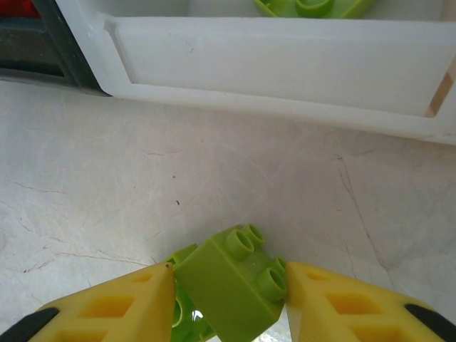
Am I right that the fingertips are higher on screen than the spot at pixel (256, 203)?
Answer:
no
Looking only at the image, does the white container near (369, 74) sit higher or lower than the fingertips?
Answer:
higher
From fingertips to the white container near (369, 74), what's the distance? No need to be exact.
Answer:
~7cm
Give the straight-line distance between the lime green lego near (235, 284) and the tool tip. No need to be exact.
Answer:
~1cm
